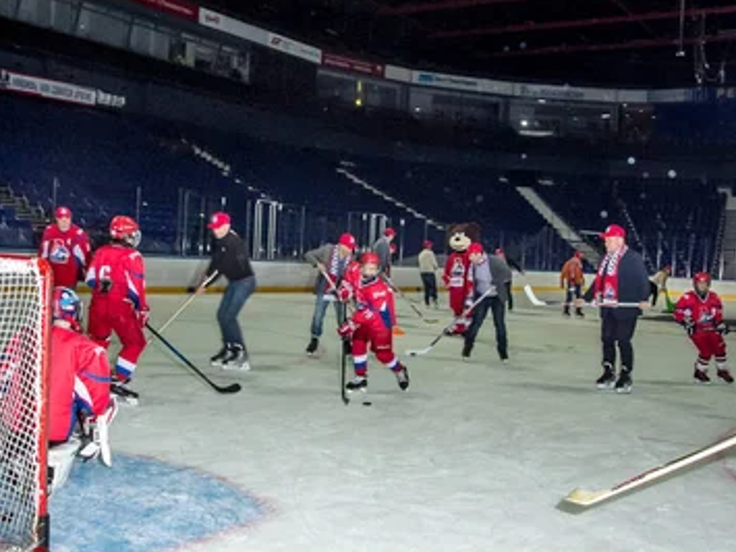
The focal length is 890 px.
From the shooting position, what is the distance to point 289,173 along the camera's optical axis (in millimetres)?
26857

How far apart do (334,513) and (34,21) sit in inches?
813

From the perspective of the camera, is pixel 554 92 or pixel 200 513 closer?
pixel 200 513

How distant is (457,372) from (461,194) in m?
23.6

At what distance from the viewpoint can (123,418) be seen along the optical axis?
563cm

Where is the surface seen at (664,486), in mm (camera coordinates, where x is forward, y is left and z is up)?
(4526, -1464, -1044)

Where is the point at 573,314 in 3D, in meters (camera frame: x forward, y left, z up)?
(18.94, -4.26, -0.80)

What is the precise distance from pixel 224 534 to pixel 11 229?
47.0ft

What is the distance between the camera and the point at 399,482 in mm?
4386

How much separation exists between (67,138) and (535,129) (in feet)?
64.9

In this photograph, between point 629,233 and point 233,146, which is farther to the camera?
point 629,233

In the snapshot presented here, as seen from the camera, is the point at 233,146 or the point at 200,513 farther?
the point at 233,146

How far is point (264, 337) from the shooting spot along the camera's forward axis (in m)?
11.2

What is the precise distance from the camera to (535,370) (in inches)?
364

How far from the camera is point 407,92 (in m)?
32.8

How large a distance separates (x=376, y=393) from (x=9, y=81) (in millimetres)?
16580

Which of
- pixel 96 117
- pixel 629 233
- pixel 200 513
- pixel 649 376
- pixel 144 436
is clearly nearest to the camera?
pixel 200 513

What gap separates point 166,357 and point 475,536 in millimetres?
5677

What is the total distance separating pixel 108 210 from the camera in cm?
1914

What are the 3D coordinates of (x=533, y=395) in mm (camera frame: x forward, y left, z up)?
(7529, -1373, -994)

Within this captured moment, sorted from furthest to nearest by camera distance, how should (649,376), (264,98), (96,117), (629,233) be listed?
1. (629,233)
2. (264,98)
3. (96,117)
4. (649,376)

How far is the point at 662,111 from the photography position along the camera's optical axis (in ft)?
116

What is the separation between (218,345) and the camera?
9.93 m
